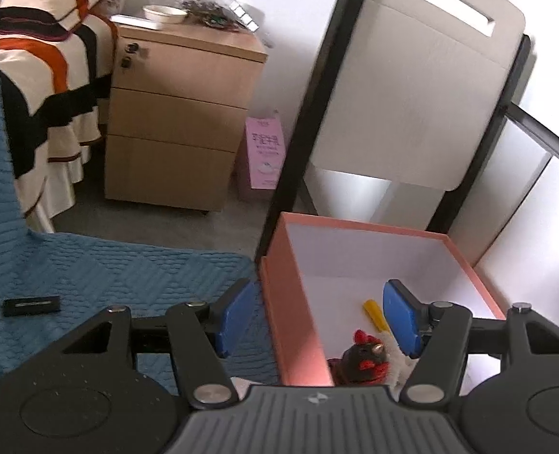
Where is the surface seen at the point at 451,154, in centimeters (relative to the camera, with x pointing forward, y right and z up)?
(51.6, 27.1, 11.4)

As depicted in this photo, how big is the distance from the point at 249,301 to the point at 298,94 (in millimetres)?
1399

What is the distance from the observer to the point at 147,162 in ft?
3.32

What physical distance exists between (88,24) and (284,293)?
876 millimetres

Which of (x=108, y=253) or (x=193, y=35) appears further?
(x=193, y=35)

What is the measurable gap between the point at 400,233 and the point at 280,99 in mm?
1023

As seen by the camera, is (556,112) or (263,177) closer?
(556,112)

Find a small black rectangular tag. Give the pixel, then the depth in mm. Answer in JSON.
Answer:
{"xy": [31, 306], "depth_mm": 363}

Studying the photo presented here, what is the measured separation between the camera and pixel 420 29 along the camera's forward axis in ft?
1.27

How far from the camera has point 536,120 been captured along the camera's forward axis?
1.504ft

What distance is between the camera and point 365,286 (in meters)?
0.58

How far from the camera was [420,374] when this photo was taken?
67 millimetres

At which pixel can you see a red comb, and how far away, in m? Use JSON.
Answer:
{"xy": [363, 357], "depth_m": 0.374}

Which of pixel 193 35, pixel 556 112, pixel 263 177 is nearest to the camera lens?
pixel 556 112

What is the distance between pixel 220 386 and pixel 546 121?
60.6 cm

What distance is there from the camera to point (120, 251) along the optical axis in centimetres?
48.8

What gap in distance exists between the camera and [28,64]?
496 millimetres

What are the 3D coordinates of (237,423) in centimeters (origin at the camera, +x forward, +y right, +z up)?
(5.7, -0.8, -3.5)

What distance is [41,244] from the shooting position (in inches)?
17.27

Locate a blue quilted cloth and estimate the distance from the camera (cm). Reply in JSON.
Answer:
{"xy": [95, 280], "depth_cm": 43.8}
